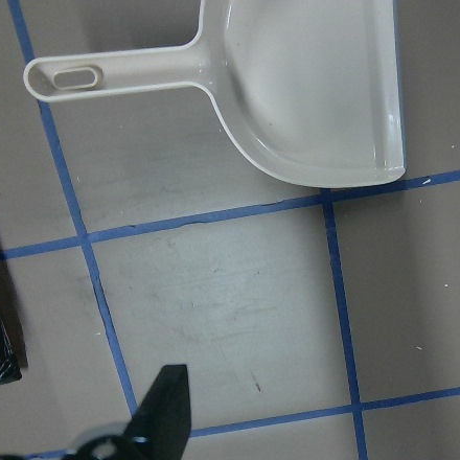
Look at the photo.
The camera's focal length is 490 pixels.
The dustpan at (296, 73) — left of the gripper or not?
yes
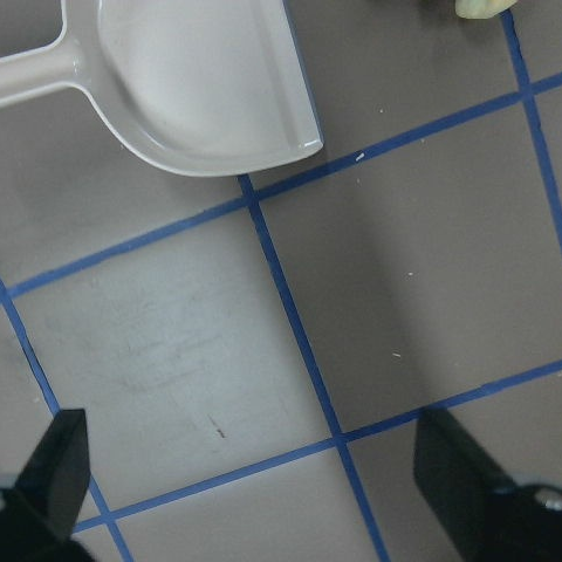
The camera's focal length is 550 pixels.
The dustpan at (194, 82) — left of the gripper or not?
yes
